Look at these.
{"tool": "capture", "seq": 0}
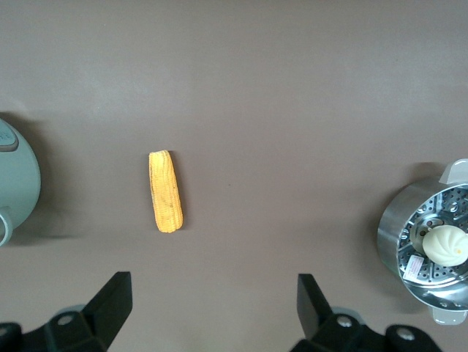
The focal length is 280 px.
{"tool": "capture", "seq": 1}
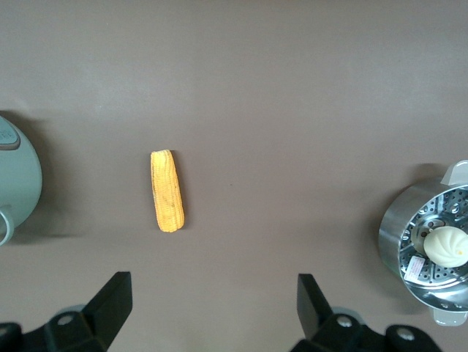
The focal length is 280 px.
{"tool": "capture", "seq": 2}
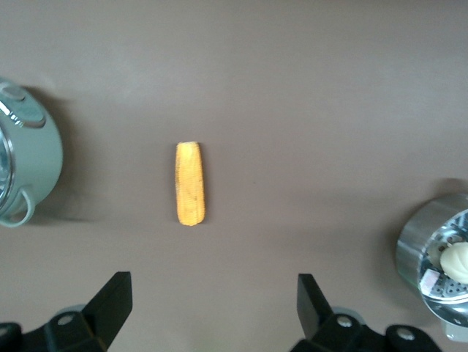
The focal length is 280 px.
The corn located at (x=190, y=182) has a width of 5.3 cm.
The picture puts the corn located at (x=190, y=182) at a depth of 51.1 cm.
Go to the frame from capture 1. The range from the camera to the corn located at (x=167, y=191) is 52.2 cm.
